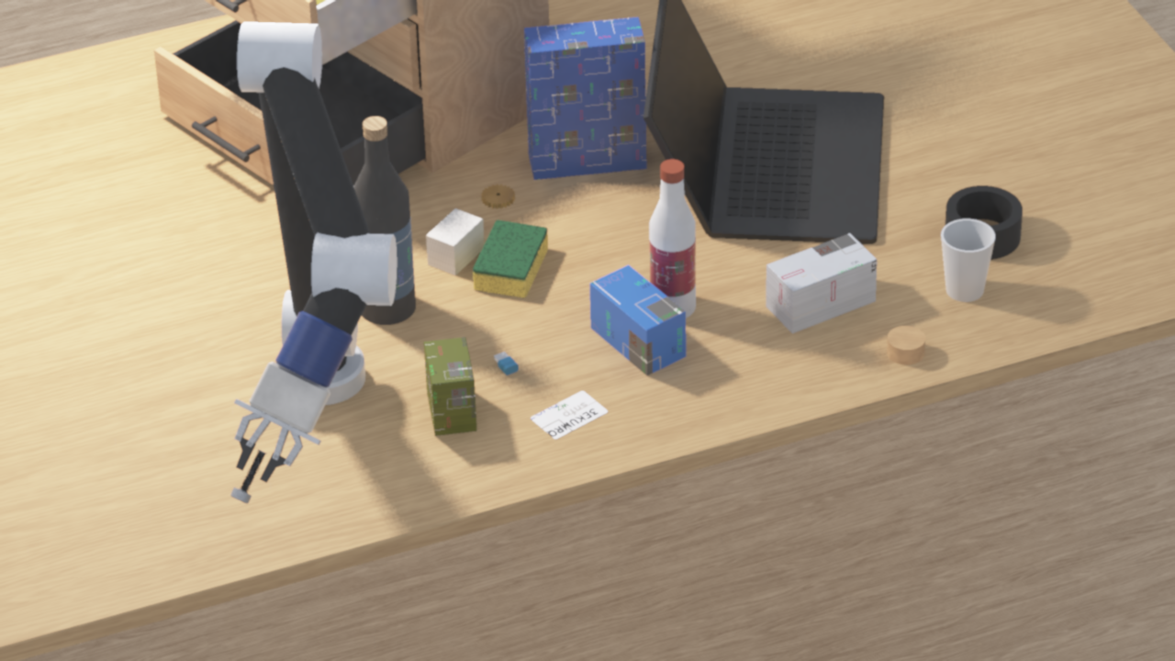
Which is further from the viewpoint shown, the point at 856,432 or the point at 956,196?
the point at 856,432

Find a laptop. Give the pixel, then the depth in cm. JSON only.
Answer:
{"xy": [763, 146], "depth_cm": 513.1}

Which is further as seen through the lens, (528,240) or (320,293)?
(528,240)

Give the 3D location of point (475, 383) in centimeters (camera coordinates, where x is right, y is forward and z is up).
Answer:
(-14.5, 476.8, -6.8)

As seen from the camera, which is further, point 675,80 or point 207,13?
point 207,13

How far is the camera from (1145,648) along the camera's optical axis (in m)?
5.474

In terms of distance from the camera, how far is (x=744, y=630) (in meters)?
5.520

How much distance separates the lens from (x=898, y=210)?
5.033 meters

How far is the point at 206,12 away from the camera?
681.0 cm

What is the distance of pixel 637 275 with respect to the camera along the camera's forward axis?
189.37 inches

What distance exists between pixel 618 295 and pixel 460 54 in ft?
1.558

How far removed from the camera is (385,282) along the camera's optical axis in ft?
13.727

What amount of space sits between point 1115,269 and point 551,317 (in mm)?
757

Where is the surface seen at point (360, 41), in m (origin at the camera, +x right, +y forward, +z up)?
(-0.302, 4.916, 0.384)

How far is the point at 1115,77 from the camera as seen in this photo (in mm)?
5263

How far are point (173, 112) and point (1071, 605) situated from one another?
5.038 feet

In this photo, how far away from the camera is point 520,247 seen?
4927 mm

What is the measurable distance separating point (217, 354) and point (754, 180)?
0.791 metres

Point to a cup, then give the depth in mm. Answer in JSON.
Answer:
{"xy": [967, 258], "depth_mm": 4820}
